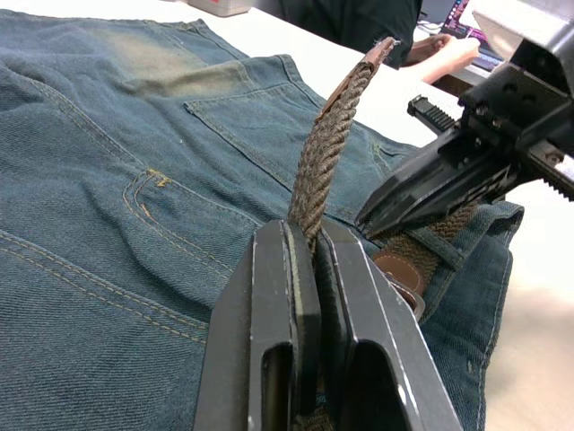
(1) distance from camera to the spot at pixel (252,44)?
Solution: Around 20.9 in.
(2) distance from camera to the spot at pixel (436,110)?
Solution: Around 8.9 in.
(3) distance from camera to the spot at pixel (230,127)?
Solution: Around 12.5 in.
